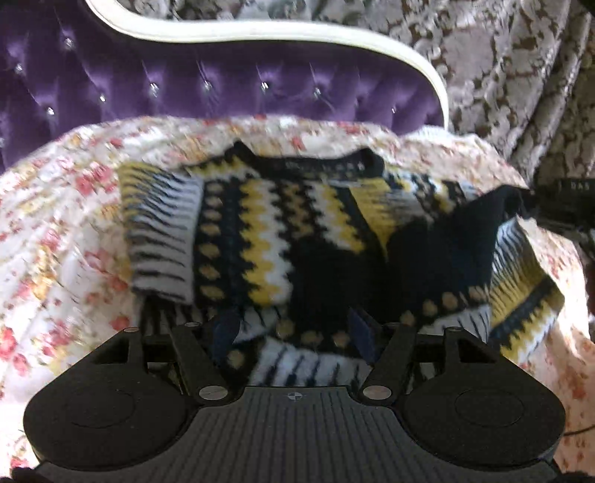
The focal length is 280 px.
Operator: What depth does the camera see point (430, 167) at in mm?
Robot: 413
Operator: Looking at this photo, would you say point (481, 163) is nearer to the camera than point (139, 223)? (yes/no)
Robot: No.
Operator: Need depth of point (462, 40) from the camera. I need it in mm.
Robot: 413
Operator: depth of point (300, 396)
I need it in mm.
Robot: 61
